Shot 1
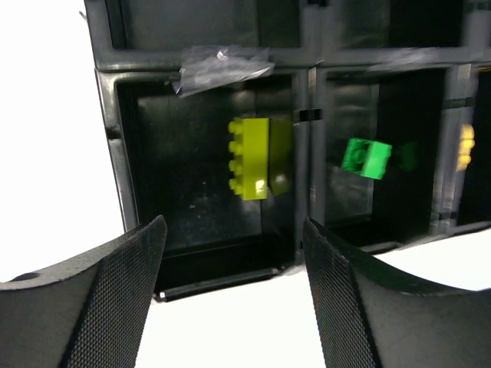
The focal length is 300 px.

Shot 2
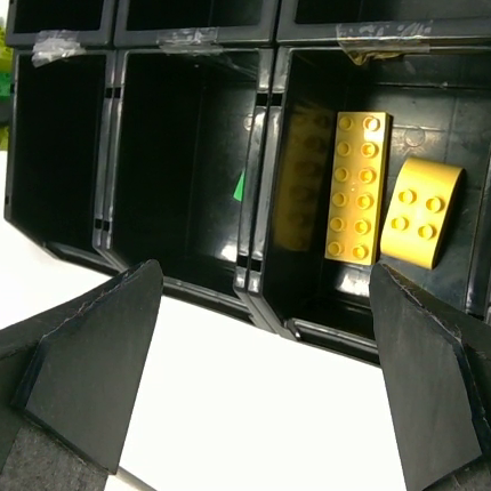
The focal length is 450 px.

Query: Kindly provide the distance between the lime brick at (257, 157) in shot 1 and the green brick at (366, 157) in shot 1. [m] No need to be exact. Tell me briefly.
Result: Straight line: 0.11 metres.
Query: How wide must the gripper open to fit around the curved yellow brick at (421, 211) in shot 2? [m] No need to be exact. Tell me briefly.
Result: Something like 0.03 metres.
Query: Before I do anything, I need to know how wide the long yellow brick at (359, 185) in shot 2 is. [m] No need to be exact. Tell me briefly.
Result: Approximately 0.03 metres.
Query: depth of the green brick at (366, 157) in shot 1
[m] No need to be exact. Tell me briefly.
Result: Around 0.26 metres.
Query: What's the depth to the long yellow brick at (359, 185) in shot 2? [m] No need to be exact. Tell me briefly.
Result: Roughly 0.28 metres.
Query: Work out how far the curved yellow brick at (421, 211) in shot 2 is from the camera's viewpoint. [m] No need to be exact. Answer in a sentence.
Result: The depth is 0.25 metres.
